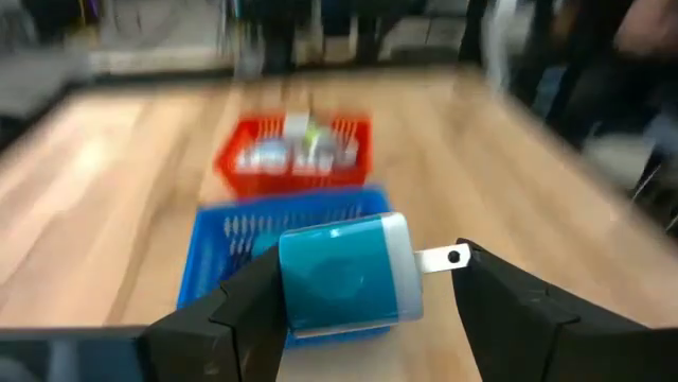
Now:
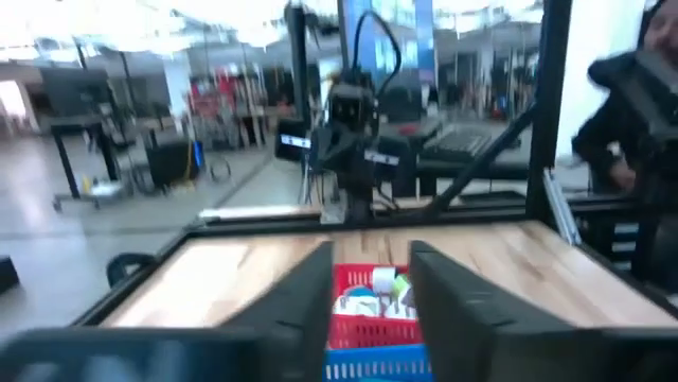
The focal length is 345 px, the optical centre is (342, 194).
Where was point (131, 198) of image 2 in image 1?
[12, 51]
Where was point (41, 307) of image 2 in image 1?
out of view
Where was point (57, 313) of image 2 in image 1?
out of view
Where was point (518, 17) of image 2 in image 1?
out of view
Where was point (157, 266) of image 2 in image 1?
[29, 125]
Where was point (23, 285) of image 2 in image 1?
out of view
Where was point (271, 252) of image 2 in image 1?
[176, 104]
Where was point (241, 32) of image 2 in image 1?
out of view
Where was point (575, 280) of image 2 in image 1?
[496, 126]
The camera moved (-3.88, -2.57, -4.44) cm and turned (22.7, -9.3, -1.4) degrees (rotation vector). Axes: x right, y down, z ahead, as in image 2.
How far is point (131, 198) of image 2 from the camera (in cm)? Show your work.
In image 1: (12, 51)
Lens distortion: small
Corrected for the turn = (12, 51) rotated by (-22.7, 9.3, 1.4) degrees = (125, 197)
Disparity in x = 125 - 131 = -6 px, too small to triangulate
Depth by eye: about 379.7 cm
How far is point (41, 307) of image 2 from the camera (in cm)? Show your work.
In image 1: out of view, so can't triangulate
Depth by eye: about 193.5 cm
